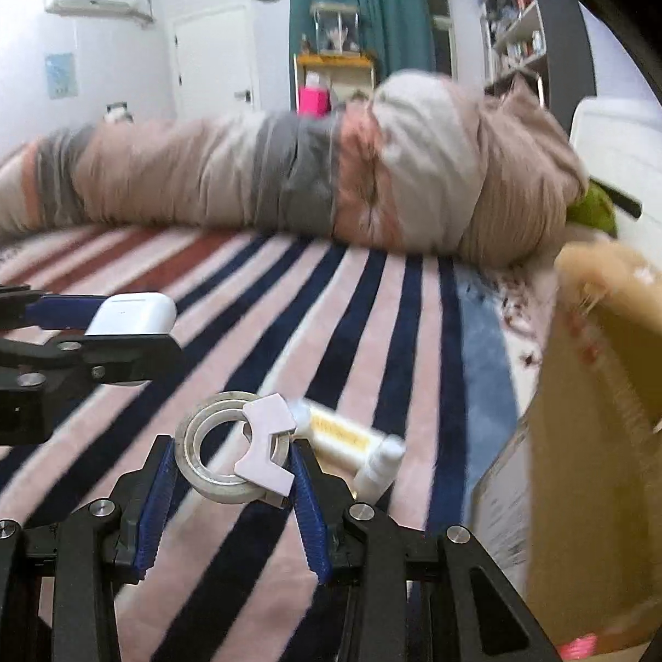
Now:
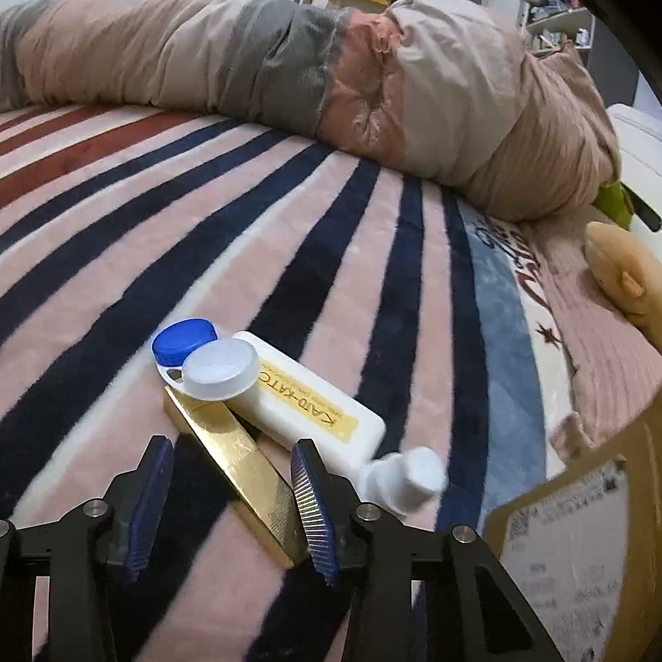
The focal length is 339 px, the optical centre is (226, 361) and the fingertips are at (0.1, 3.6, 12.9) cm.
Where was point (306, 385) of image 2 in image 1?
[340, 424]
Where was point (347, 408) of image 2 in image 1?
[364, 432]
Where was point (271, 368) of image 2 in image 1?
[319, 417]
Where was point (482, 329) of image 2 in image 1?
[465, 373]
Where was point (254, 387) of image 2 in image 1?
[311, 428]
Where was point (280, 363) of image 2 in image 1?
[324, 414]
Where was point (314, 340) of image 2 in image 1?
[343, 400]
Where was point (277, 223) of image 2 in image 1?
[314, 323]
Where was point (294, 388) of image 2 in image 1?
[333, 426]
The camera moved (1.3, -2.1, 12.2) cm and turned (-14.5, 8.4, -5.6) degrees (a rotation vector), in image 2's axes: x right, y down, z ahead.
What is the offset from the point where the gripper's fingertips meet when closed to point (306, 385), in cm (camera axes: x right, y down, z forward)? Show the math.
Match in image 1: (340, 424)
Lens distortion: too large to triangulate
Estimated depth ~ 14.4 cm
Right of the camera = (x - centre x) * depth / focal length = (306 - 226) * 14.4 / 339 = 3.4 cm
Down from the camera = (y - centre y) * depth / focal length = (385 - 361) * 14.4 / 339 = 1.0 cm
From the fingertips = (right, down, depth) - fingertips = (3.4, 1.0, 14.4) - (0.1, 3.6, 12.9) = (3.3, -2.6, 1.5) cm
Would the fingertips close on that exact spot? no
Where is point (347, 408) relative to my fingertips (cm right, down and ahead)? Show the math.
Match in image 1: (364, 432)
Lens distortion: too large to triangulate
Estimated depth ~ 13.9 cm
Right of the camera ~ 5.2 cm
Down from the camera ~ 2.0 cm
From the fingertips = (right, down, depth) - fingertips = (5.2, 2.0, 13.9) - (0.1, 3.6, 12.9) = (5.1, -1.6, 1.0) cm
Would the fingertips close on that exact spot? no
